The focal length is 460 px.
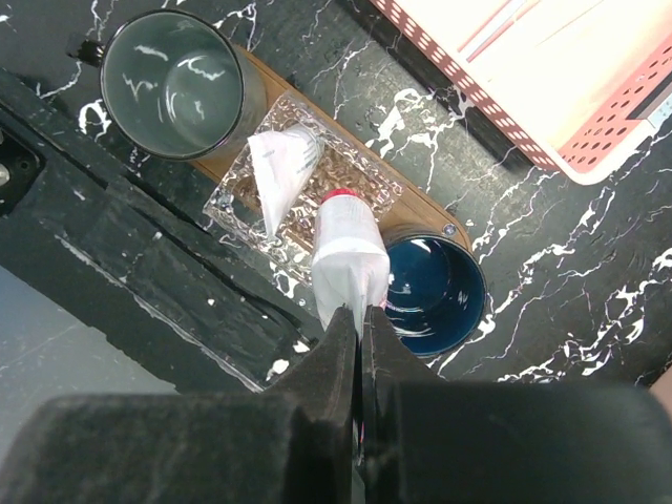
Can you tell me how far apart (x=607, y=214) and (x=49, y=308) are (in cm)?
52.9

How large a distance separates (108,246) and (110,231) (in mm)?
14

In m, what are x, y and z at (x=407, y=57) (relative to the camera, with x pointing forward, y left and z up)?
(0.385, -0.062, 0.166)

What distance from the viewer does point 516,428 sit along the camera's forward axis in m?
0.031

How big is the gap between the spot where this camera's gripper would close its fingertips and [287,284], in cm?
28.5

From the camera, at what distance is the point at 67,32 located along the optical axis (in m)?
0.395

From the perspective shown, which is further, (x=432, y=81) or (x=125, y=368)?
(x=125, y=368)

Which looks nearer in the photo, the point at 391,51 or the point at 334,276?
the point at 334,276

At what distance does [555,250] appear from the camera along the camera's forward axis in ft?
1.349

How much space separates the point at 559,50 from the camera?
1.223 feet

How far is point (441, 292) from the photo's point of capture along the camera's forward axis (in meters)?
0.386

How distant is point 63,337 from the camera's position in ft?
1.477

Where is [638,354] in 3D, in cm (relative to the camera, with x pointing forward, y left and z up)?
(42.7, -30.1, -10.2)

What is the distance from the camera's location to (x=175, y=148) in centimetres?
32.7

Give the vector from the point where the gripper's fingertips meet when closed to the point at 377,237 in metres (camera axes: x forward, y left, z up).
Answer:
(0.036, -0.015, 0.025)

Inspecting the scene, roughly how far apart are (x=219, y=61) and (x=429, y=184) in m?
0.200

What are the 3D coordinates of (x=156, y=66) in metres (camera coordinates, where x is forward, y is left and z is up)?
(0.336, 0.128, 0.133)

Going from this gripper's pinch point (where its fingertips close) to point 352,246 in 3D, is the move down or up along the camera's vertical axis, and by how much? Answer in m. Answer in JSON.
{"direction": "up", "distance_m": 0.021}

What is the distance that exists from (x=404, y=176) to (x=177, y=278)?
231 mm

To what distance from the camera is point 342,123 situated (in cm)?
39.8

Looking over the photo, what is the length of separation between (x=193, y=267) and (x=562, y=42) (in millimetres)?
381

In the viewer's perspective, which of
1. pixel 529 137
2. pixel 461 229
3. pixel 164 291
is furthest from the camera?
pixel 164 291

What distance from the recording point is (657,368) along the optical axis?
42.9 centimetres

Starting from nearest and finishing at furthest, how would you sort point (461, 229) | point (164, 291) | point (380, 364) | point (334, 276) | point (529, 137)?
point (380, 364) → point (334, 276) → point (529, 137) → point (461, 229) → point (164, 291)

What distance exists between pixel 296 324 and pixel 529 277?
0.227 m

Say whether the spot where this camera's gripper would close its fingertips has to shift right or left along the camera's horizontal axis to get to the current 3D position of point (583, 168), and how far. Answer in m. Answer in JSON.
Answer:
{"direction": "right", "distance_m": 0.183}

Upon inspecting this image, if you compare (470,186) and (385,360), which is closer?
(385,360)
